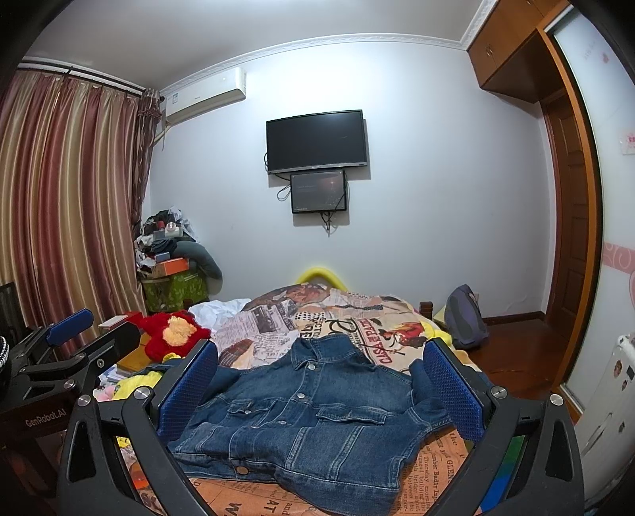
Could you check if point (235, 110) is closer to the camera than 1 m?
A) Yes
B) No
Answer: B
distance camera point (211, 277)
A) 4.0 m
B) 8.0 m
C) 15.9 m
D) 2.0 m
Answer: D
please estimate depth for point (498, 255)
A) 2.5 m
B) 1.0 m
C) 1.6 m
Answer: C
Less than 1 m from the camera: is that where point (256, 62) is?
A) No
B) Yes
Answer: A
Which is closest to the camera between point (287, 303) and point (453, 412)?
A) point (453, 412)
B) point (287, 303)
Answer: A
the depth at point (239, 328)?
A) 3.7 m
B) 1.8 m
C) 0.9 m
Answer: C
